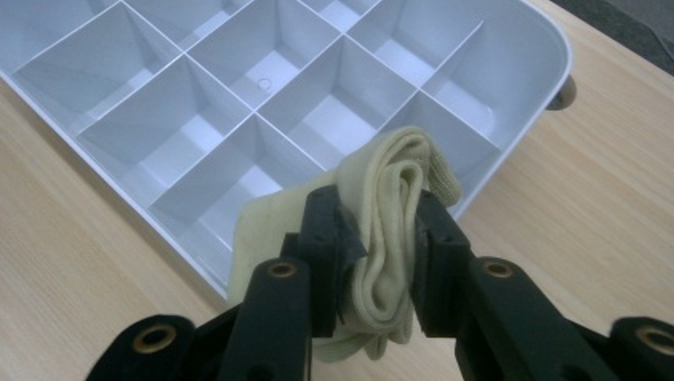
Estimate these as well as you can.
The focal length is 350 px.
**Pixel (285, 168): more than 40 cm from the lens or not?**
no

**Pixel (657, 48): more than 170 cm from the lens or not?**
no

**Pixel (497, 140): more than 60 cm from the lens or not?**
no

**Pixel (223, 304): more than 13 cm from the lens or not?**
yes

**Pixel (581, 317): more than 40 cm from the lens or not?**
no

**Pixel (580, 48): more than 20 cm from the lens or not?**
yes

